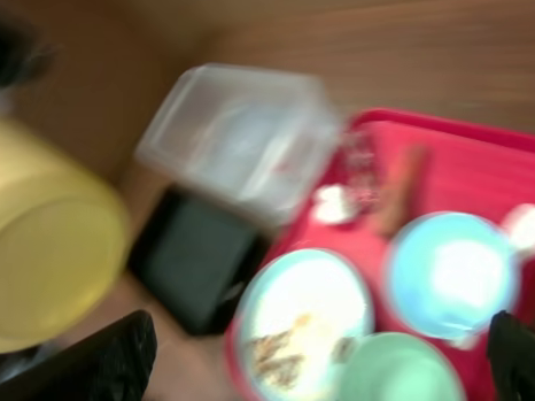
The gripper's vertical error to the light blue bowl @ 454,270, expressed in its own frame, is 160 mm down.
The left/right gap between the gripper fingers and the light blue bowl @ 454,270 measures 135 mm right.
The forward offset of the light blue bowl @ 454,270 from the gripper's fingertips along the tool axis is 245 mm.
